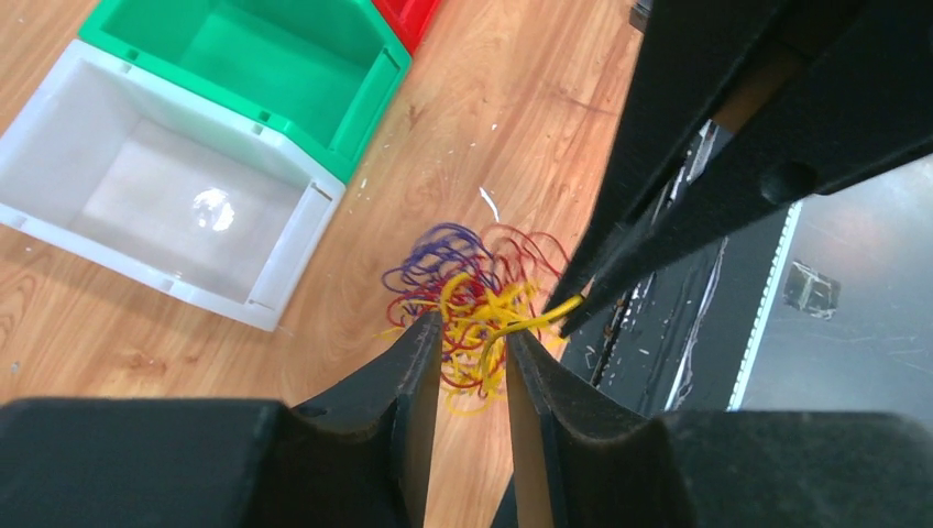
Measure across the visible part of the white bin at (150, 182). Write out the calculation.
Actual size ~ 12.0 cm
Edges: (122, 273), (203, 99)
Apparent size = sqrt((203 - 122)**2 + (273 - 99)**2) = 192 px
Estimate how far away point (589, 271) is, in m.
0.127
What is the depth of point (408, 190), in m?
0.398
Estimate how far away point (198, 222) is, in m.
0.362
